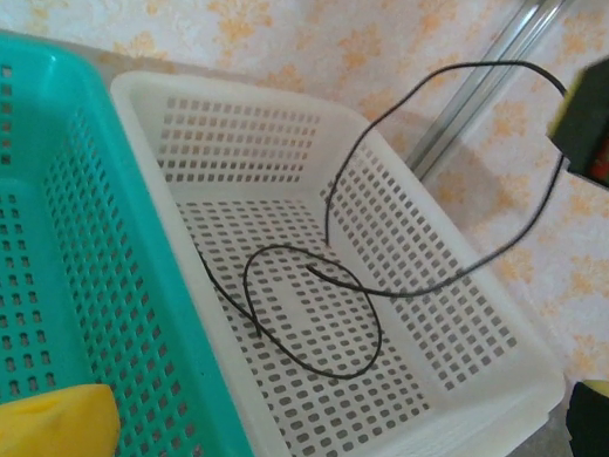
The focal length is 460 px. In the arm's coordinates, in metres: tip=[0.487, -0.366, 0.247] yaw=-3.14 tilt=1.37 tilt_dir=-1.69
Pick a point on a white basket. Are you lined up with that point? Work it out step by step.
White basket: at (463, 381)
Going straight down, the gripper lands: below the picture
Offset right in the picture ≈ 0.224 m
Offset up in the picture ≈ 0.180 m
Picture right, in the arm's axes = (cos(yaw), sin(yaw)) = (cos(-3.14), sin(-3.14)) = (-1.000, -0.002)
Picture up, in the arm's axes = (-sin(yaw), cos(yaw)) = (0.002, -1.000)
Move = offset right × picture right + offset up × picture up = 0.224 × (-1.000, -0.002) + 0.180 × (0.002, -1.000) = (-0.224, -0.180) m
New position = tip + move = (0.487, -0.366) + (-0.224, -0.180) = (0.263, -0.546) m
Distance to move = √((-0.224)² + (-0.180)²) = 0.287 m
Lined up (within 0.02 m)? 0.287 ≥ 0.02, so no
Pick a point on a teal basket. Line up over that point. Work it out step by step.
Teal basket: at (77, 299)
Going straight down, the gripper lands: below the picture
Offset right in the picture ≈ -0.082 m
Offset up in the picture ≈ 0.150 m
Picture right, in the arm's axes = (cos(yaw), sin(yaw)) = (cos(-3.14), sin(-3.14)) = (-1.000, -0.002)
Picture up, in the arm's axes = (-sin(yaw), cos(yaw)) = (0.002, -1.000)
Move = offset right × picture right + offset up × picture up = -0.082 × (-1.000, -0.002) + 0.150 × (0.002, -1.000) = (0.082, -0.150) m
New position = tip + move = (0.487, -0.366) + (0.082, -0.150) = (0.569, -0.516) m
Distance to move = √(0.082² + (-0.150)²) = 0.171 m
Already lined up (within 0.02 m)? 0.171 ≥ 0.02, so no
